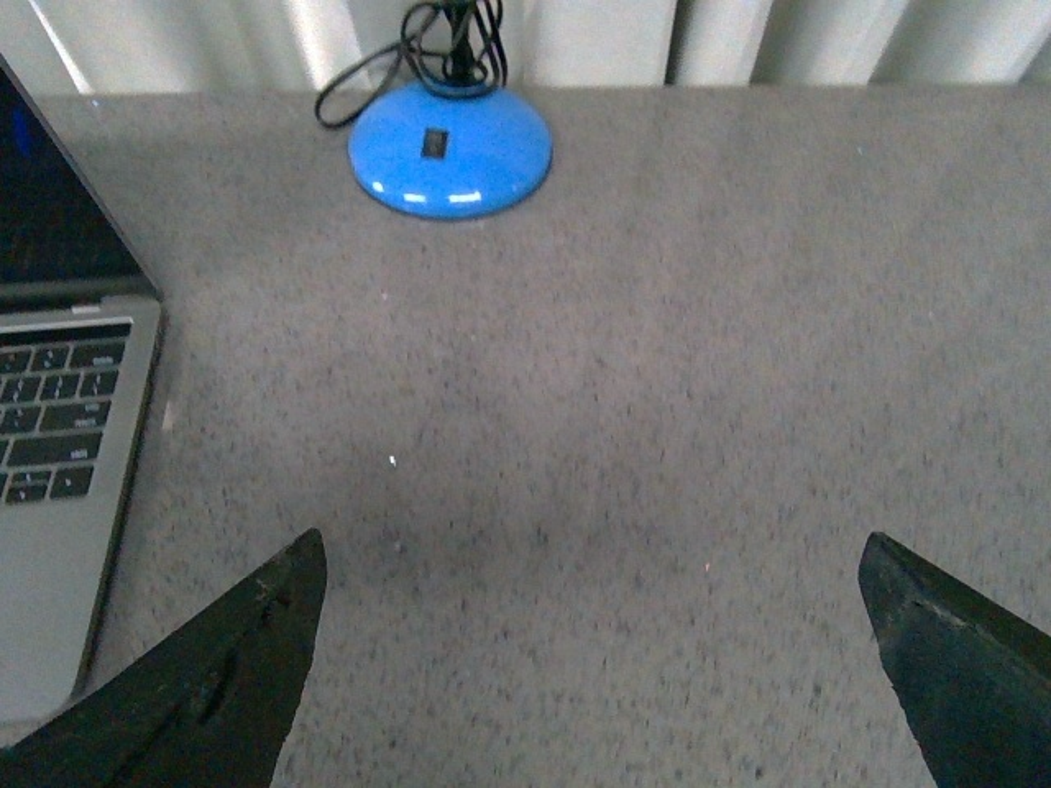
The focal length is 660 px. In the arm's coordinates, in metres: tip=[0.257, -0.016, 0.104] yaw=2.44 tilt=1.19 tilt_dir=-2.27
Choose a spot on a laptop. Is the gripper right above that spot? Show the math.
Laptop: at (78, 299)
Where the gripper would land: (554, 762)
Gap right in the image ≈ -0.256 m
Gap up in the image ≈ 0.216 m
Image right, in the arm's axes = (cos(yaw), sin(yaw)) = (cos(2.44), sin(2.44)) = (-0.764, 0.645)
Image up, in the arm's axes = (-sin(yaw), cos(yaw)) = (-0.645, -0.764)
Move = gap right × image right + gap up × image up = -0.256 × (-0.764, 0.645) + 0.216 × (-0.645, -0.764) = (0.056, -0.330) m
Goal = tip + move = (0.257, -0.016) + (0.056, -0.330) = (0.313, -0.346) m
Distance to move = √(0.056² + (-0.330)²) = 0.335 m
Lined up (within 0.02 m)? 0.335 ≥ 0.02, so no
